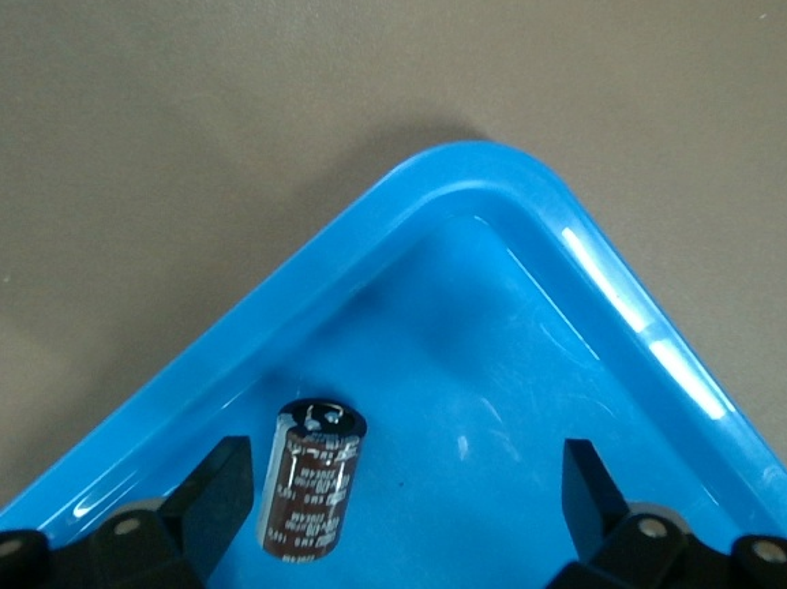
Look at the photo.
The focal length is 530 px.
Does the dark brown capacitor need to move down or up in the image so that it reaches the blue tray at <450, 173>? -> up
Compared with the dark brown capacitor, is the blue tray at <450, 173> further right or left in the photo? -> right
